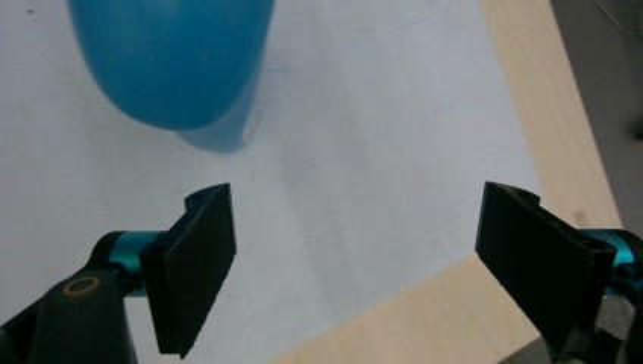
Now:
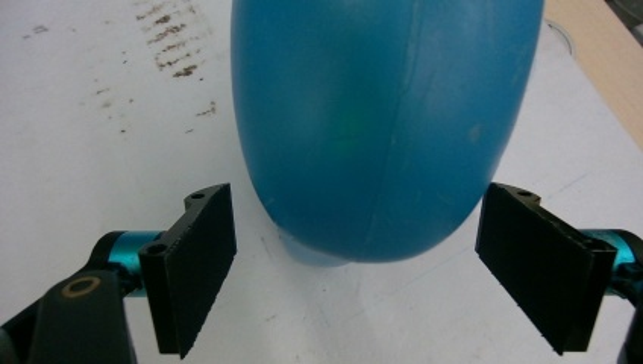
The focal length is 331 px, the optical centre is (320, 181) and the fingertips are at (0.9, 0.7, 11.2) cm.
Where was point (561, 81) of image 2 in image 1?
[457, 15]
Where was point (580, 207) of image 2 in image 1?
[449, 127]
